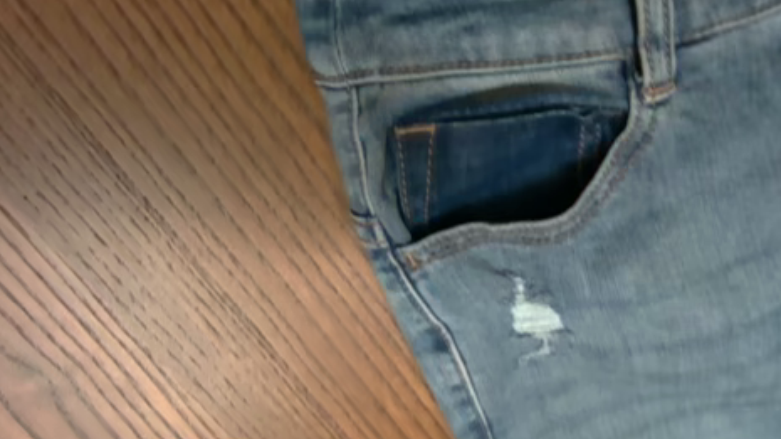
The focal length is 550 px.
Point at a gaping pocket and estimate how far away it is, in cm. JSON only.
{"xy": [494, 162], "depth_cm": 20.1}
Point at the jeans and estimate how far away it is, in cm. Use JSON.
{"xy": [674, 165], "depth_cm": 21.7}
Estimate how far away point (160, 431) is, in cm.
21.6
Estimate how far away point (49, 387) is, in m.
0.200
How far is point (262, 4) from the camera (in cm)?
16.8
